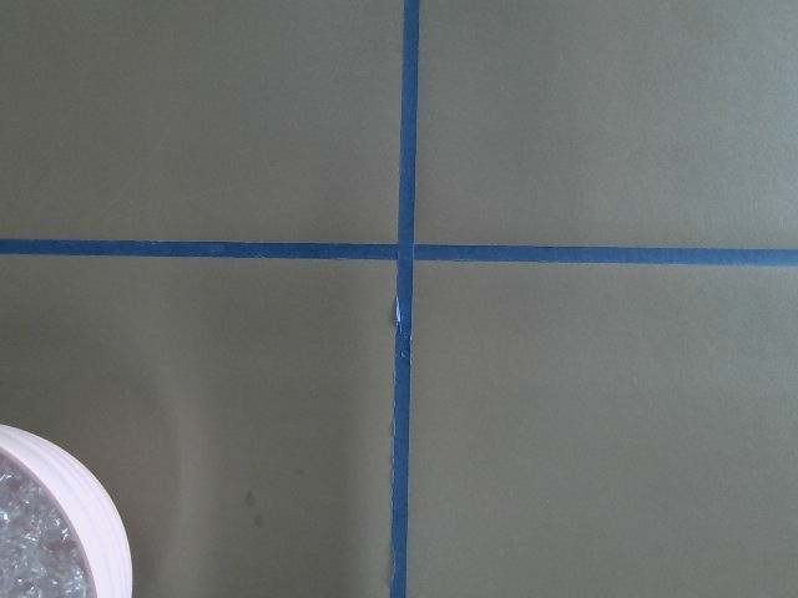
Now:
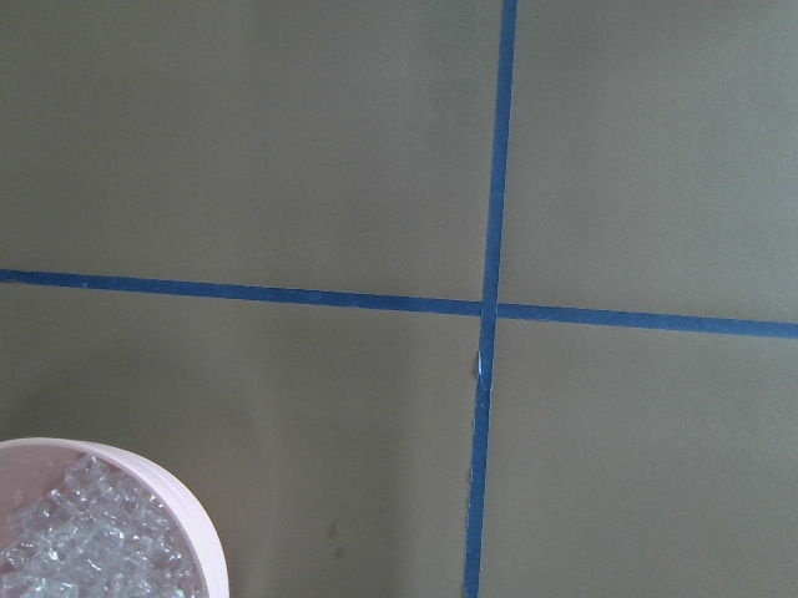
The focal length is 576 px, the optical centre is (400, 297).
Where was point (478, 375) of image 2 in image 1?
[397, 323]
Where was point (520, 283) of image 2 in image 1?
[437, 222]
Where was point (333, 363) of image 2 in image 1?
[240, 319]
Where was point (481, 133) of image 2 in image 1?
[389, 61]
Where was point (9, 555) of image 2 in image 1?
out of view
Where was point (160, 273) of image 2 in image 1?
[44, 232]
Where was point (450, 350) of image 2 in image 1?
[366, 298]
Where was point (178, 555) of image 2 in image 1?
[69, 535]
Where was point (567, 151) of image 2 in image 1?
[482, 76]
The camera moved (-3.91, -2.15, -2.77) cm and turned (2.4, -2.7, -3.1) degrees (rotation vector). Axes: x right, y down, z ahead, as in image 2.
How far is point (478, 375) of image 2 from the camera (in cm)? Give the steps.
Same point in image 1: (397, 323)
Lens distortion: small
Without the rotation = (397, 323) rotated by (-2.4, 2.7, 3.1) degrees = (422, 348)
Shift in x = 422 − 478 = -56 px
Pixels from centre = 422 − 400 = 22 px
Depth = (focal length × move right − pixels from centre × move ahead) ÷ shift = (576 × (-3.91) − 22 × (-2.77)) ÷ (-56) = (-2252.16 − (-60.94)) ÷ (-56) = -2191.22 ÷ (-56) = 39.1 cm
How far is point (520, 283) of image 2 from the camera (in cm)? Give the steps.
Same point in image 1: (437, 222)
Lens distortion: small
Without the rotation = (437, 222) rotated by (-2.4, 2.7, 3.1) degrees = (467, 249)
Shift in x = 467 − 520 = -53 px
Pixels from centre = 467 − 400 = 67 px
Depth = (focal length × move right − pixels from centre × move ahead) ÷ shift = (576 × (-3.91) − 67 × (-2.77)) ÷ (-53) = (-2252.16 − (-185.59)) ÷ (-53) = -2066.57 ÷ (-53) = 39.0 cm
